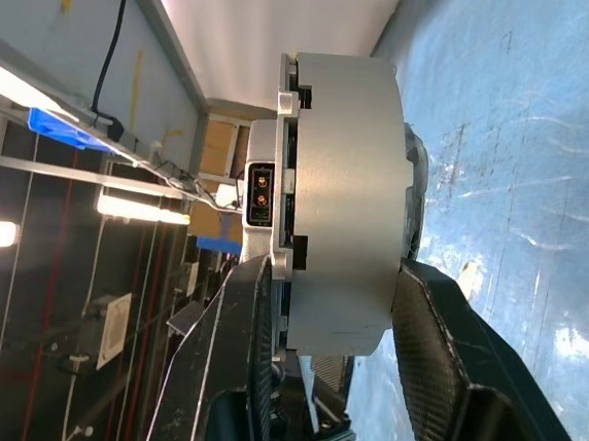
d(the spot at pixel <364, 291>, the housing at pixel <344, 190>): 0.024 meters
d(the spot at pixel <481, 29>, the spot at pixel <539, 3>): 0.082 meters
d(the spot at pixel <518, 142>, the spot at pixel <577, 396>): 0.148 meters
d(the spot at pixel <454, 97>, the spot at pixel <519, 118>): 0.121 meters
